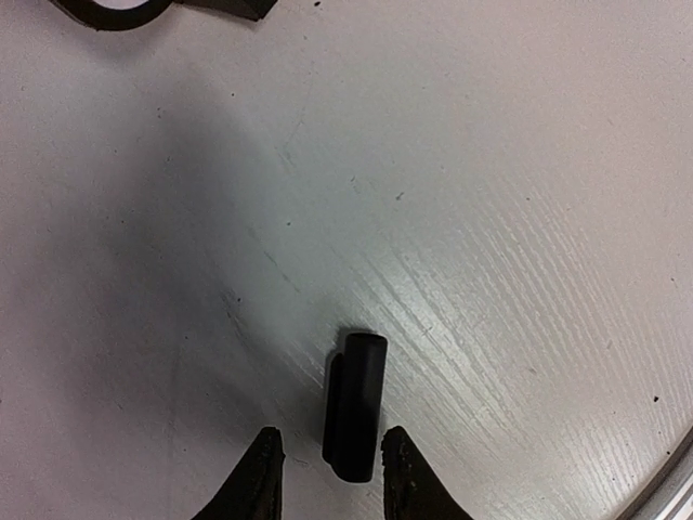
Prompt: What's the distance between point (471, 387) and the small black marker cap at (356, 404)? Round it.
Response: approx 4 cm

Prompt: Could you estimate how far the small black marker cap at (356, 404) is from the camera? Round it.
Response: About 9 cm.

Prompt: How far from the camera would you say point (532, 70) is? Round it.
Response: Close to 10 cm.

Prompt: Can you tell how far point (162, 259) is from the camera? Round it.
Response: Approximately 10 cm.

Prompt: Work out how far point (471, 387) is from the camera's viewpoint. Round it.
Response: 10 cm or so.

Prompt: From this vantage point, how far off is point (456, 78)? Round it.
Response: About 10 cm.

